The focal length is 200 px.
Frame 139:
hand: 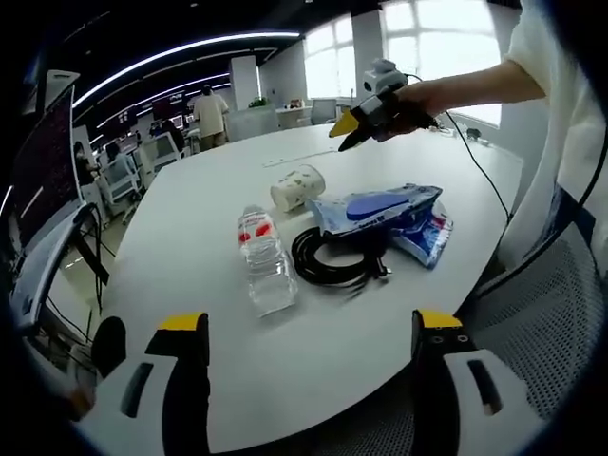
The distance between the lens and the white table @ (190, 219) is 0.376 m.
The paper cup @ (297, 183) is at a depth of 0.335 m.
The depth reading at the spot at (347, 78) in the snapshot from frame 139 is 2.888 m.
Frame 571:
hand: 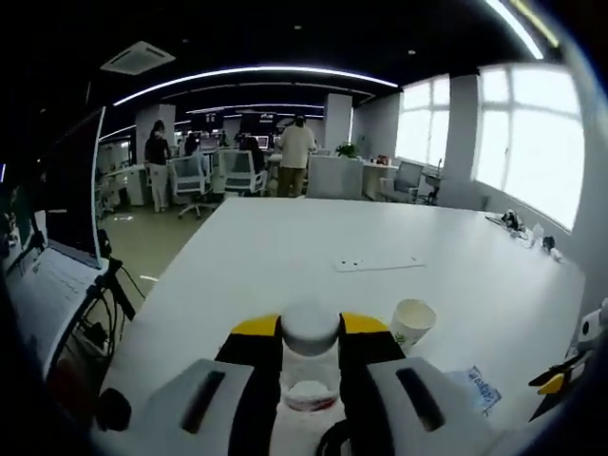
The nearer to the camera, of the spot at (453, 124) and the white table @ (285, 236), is the white table @ (285, 236).
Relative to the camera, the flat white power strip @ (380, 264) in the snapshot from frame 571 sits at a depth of 0.527 m.
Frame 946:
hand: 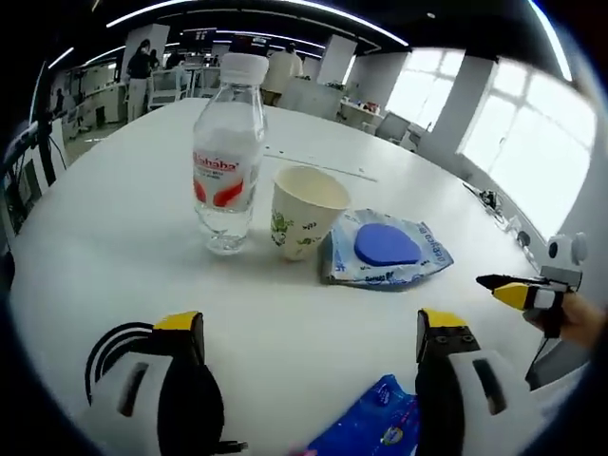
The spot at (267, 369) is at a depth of 0.123 m.
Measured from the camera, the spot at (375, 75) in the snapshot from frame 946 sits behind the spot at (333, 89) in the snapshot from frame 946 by 2.718 m.
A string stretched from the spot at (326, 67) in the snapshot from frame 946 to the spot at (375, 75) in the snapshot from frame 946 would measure 1.344 m.
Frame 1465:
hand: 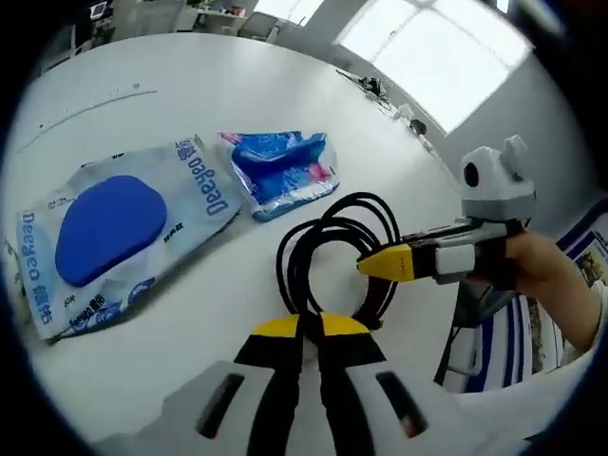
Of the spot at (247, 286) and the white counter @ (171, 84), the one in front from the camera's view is the spot at (247, 286).
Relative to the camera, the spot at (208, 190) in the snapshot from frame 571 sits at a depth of 2.696 m.
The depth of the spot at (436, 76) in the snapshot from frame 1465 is 1.266 m.
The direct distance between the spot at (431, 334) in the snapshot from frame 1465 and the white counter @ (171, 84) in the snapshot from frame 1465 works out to 0.541 m.
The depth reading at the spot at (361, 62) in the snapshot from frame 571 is 2.913 m.
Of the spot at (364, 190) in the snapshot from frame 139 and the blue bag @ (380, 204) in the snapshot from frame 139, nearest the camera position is the blue bag @ (380, 204) in the snapshot from frame 139.
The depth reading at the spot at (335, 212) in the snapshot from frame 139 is 0.307 m.
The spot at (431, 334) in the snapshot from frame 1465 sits 0.214 m from the camera.
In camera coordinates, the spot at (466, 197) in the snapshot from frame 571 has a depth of 2.129 m.
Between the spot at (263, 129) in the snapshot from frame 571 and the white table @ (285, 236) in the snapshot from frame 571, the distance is 2.954 m.
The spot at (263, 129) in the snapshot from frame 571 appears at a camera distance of 3.001 m.
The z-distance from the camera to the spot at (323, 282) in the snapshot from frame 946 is 0.202 m.
